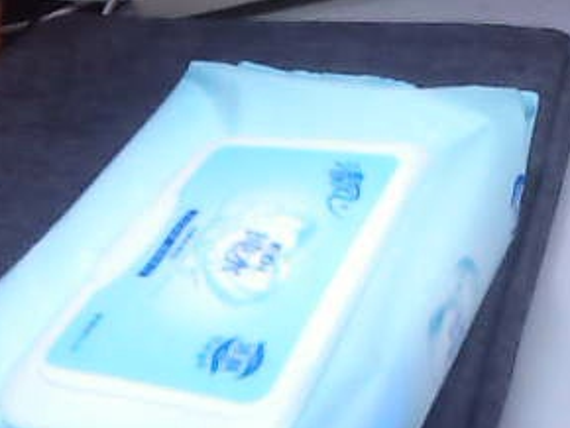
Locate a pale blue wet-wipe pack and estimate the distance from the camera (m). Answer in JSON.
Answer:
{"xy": [195, 395], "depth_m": 0.188}

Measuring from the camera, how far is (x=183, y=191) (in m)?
0.251

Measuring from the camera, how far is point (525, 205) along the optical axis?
0.290 meters

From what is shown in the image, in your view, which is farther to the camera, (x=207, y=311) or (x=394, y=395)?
(x=207, y=311)

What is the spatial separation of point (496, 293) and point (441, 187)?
0.152ft

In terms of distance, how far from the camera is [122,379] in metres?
0.196

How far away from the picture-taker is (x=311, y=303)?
0.664 ft

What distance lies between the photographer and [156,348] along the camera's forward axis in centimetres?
20.2

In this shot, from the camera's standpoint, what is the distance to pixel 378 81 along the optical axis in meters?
0.279

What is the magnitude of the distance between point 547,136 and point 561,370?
97 mm

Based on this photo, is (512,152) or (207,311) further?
(512,152)

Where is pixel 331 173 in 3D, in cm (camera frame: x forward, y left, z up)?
(24.2, -1.3, 1.1)

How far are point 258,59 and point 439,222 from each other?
19.6cm

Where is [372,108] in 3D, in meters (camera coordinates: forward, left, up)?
(0.264, -0.026, 0.031)

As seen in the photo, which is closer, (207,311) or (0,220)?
(207,311)

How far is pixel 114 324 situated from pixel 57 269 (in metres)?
0.031

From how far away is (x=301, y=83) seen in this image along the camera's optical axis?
28.4 centimetres

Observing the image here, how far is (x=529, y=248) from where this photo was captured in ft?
0.915
